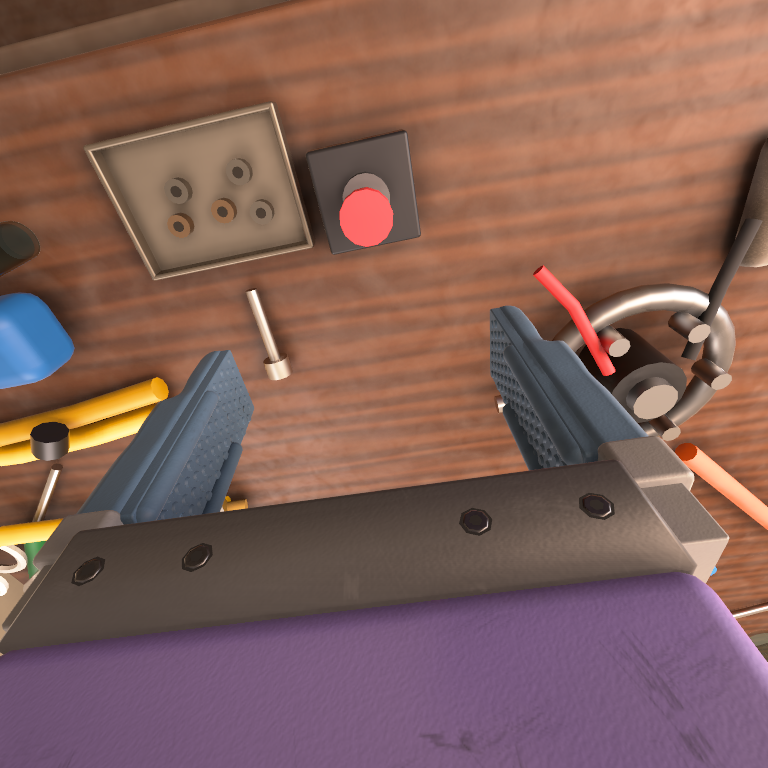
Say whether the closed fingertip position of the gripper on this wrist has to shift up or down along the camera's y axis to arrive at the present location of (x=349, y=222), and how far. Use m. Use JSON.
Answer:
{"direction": "up", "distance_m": 0.135}

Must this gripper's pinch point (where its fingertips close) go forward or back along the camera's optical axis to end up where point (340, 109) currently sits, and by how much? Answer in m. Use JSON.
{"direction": "forward", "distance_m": 0.280}

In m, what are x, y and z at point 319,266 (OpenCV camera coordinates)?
(-0.085, -0.154, 0.526)

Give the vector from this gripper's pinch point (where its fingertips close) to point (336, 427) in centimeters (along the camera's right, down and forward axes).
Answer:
(-7.3, 8.2, 52.5)

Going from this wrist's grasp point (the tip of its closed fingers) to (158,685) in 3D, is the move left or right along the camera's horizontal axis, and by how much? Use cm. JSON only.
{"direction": "left", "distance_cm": 1.9}

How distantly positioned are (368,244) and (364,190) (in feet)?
0.148

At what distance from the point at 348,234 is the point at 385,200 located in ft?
0.143

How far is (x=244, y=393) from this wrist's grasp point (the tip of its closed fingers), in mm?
48

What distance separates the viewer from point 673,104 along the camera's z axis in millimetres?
441

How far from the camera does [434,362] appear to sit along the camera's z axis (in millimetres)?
614

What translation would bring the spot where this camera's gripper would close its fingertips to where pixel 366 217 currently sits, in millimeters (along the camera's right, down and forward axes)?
(-8, -138, 201)

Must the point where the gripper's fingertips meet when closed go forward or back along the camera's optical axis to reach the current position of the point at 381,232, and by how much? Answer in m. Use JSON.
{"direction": "forward", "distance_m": 0.208}

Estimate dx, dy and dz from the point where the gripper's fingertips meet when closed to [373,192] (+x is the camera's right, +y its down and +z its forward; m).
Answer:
(-0.002, -0.155, 0.190)

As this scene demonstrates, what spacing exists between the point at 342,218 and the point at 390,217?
0.139 feet

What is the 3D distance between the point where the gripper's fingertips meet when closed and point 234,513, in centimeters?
9.2

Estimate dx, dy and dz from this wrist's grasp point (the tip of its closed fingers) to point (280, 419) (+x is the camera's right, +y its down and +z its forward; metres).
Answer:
(-0.164, 0.067, 0.512)

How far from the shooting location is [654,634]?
0.044 m

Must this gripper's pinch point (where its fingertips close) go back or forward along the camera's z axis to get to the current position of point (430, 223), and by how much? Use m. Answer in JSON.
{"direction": "forward", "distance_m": 0.348}

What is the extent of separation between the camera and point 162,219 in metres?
0.482

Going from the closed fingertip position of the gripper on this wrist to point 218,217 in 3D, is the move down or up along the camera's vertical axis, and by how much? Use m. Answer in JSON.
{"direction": "up", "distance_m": 0.187}
